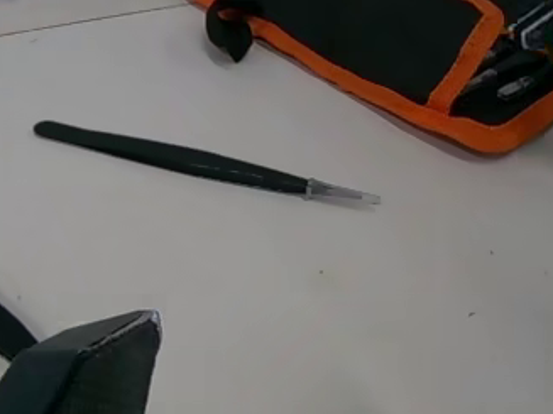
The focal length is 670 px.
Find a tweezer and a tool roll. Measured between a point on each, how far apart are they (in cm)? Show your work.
Tweezer: pixel (164, 156), depth ≈ 23.1 cm
Tool roll: pixel (398, 21), depth ≈ 28.4 cm
Offset in the image plane ≈ 10.9 cm
Depth offset = 28.4 - 23.1 = 5.3 cm
Total distance = √(offset in the image plane² + depth offset²) = √(10.9² + 5.3²) = 12.1 cm
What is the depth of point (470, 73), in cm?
25.9
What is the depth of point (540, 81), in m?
0.28
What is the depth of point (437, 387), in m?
0.17
